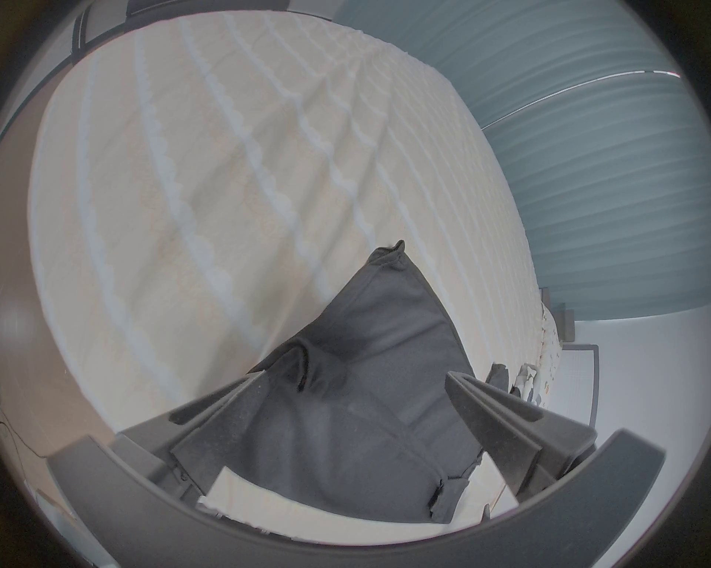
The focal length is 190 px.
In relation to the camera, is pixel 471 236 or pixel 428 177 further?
pixel 471 236

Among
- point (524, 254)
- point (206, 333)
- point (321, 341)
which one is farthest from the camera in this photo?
point (524, 254)

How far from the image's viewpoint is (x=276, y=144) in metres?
0.155

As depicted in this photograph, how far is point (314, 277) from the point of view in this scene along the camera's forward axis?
0.547ft

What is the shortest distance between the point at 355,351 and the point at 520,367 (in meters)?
0.799

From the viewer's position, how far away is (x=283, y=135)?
15.9 centimetres

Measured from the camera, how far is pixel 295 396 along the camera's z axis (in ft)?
0.473

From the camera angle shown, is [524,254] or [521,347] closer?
[521,347]

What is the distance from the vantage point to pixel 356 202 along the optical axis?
0.659ft

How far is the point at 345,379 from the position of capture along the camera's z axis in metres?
0.170

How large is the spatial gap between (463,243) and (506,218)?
1.609 feet

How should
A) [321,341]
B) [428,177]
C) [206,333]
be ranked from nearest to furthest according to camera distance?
[206,333]
[321,341]
[428,177]

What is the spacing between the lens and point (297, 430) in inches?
5.49

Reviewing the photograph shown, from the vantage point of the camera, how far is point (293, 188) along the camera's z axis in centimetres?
16.3

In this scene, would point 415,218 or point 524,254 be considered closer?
point 415,218

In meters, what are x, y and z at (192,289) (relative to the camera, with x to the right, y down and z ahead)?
(-0.118, 0.004, 0.114)

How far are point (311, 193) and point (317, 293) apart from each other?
9.6cm

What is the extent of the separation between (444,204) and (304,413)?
0.369m

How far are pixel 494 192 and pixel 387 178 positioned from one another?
1.960 ft

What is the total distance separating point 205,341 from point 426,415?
0.905 ft

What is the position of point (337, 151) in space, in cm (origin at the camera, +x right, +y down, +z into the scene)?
(-1.9, -15.2, 19.4)

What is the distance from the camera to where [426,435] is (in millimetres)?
228

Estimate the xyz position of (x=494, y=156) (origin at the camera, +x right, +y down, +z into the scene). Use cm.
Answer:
(71.2, -65.1, 73.2)
